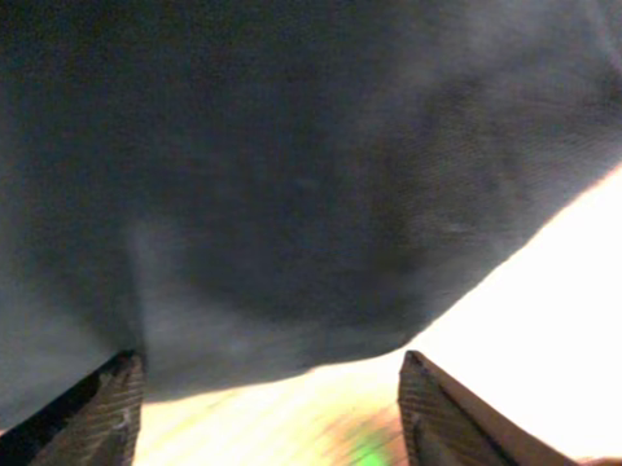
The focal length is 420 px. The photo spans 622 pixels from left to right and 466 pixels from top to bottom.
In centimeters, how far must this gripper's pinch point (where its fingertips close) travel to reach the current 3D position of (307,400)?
3.1

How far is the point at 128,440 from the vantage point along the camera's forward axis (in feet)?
0.27

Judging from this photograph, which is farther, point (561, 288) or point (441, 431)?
point (561, 288)

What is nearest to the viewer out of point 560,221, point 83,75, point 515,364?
point 83,75

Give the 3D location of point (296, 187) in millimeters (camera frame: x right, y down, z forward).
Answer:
(-3, -10, 89)

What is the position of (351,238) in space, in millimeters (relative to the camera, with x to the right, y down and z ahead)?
(9, 1, 95)

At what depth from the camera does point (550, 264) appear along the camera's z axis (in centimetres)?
10.1

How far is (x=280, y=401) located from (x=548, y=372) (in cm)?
7.3

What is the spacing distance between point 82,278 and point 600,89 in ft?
0.38

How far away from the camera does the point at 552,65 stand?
79 millimetres

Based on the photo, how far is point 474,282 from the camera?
0.10 meters

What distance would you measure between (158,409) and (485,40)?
0.405 feet

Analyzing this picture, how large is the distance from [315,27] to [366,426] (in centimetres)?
10.9

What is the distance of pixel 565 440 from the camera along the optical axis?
133 mm

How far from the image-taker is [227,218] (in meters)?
0.09

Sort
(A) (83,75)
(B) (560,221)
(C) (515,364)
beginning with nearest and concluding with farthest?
(A) (83,75)
(B) (560,221)
(C) (515,364)

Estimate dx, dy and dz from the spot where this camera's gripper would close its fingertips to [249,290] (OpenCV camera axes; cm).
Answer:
(-0.5, -2.0, 0.7)

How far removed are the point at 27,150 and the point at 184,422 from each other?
0.290 ft

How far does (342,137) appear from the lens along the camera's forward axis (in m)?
0.08

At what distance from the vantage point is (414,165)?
0.09m

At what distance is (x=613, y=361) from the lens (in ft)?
0.38

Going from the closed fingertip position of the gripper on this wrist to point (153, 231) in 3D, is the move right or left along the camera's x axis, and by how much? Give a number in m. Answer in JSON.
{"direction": "left", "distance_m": 0.026}

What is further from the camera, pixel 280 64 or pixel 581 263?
pixel 581 263

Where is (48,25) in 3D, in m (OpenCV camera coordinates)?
(-0.047, -0.038, 0.071)

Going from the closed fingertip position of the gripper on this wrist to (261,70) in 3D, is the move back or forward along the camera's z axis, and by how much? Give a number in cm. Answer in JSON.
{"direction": "back", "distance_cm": 1.7}

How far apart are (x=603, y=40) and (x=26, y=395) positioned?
0.16 metres
